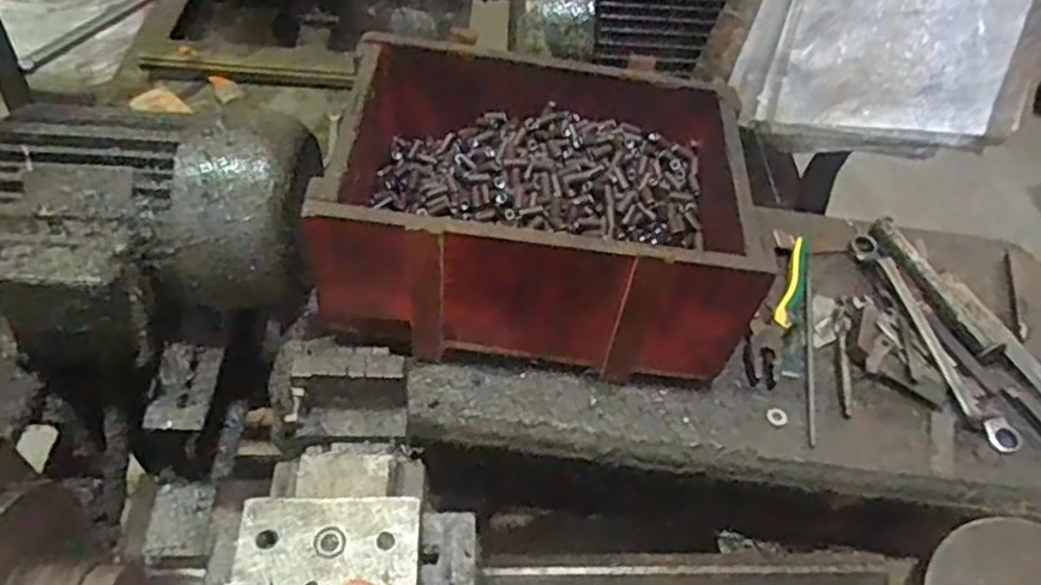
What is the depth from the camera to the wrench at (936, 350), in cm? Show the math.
Edge pixels: (857, 234), (1011, 453)
Actual size across the line of sight ~ 25.4 cm
Size in the image = sqrt((1011 - 857)**2 + (453 - 234)**2) = 268 px
Focal length ~ 750 px
Distance = focal length * actual size / size in the image = 750 * 25.4 / 268 = 71.1 cm
